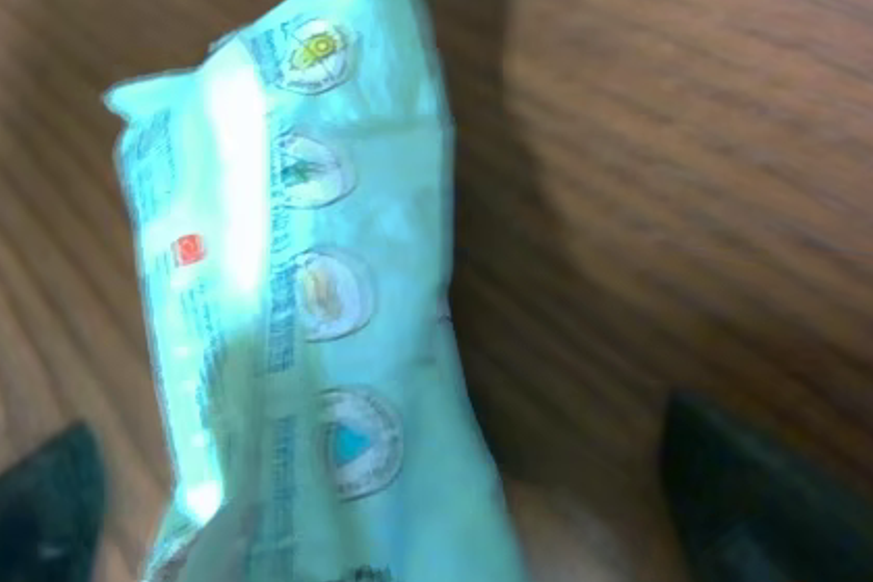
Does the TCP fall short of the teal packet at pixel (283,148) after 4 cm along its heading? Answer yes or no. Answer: No
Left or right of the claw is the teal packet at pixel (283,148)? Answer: Left
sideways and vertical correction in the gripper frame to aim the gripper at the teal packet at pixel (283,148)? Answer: Left: 1.2 cm; up: 3.9 cm
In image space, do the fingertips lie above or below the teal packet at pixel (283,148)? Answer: Below
